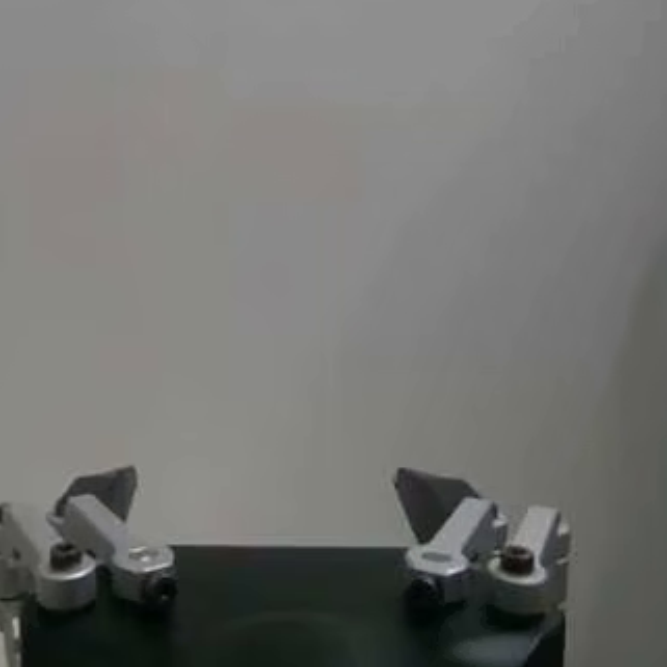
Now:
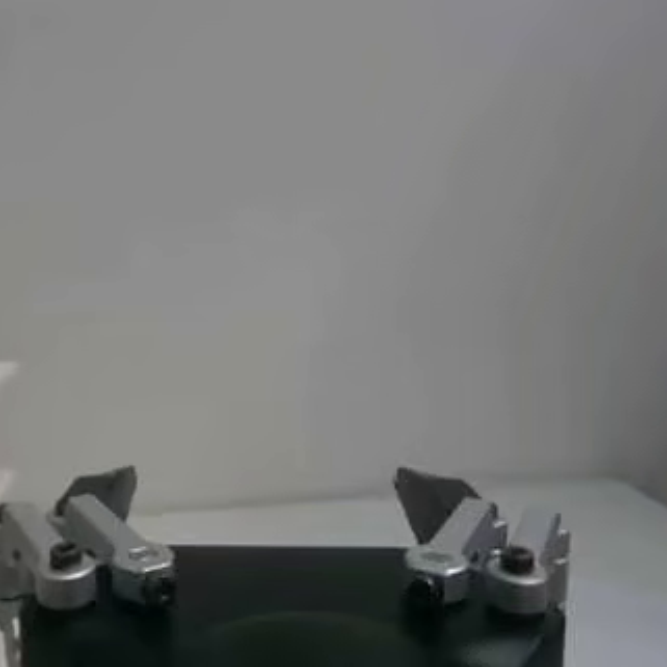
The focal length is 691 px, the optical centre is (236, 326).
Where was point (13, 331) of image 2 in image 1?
out of view
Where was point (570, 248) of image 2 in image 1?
[463, 422]
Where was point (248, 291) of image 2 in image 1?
[143, 491]
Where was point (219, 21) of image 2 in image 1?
[99, 226]
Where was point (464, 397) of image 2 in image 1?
hidden
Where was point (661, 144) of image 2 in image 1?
[535, 316]
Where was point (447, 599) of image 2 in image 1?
on the gripper
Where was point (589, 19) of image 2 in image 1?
[451, 206]
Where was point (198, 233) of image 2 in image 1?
[88, 435]
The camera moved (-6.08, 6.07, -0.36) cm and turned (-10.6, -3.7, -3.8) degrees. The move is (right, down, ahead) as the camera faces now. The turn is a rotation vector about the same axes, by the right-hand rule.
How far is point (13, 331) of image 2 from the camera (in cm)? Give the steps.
Match in image 1: out of view, so can't triangulate
Estimated depth: about 66.1 cm
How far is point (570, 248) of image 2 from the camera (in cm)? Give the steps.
Match in image 1: (463, 422)
Lens distortion: small
Corrected for the turn = (463, 422) rotated by (10.6, 3.7, 3.8) degrees = (508, 311)
Disparity in y = 311 - 248 = 63 px
Pixels from centre = 311 - 326 = -15 px
Depth = (focal length * move down - pixels from centre * move ahead) / disparity = (691 * 6.07 - (-15) * (-0.36)) / 63 = (4194.37 - 5.4) / 63 = 4188.97 / 63 = 66.5 cm
